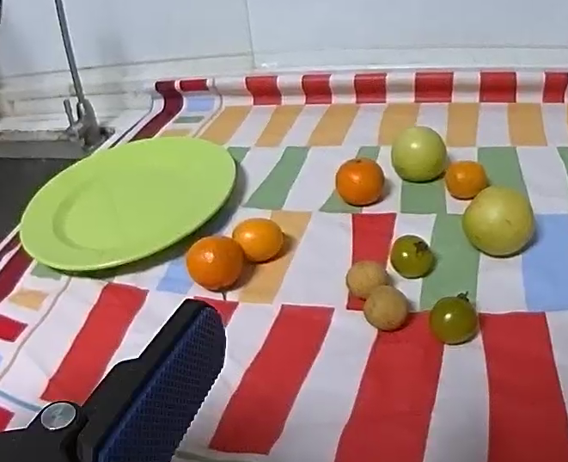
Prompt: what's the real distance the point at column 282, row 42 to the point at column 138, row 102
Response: Roughly 233 millimeters

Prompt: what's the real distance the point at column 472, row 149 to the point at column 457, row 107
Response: Roughly 104 millimeters

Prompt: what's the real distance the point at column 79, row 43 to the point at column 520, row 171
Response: Roughly 634 millimeters

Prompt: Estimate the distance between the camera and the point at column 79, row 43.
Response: Roughly 718 millimeters

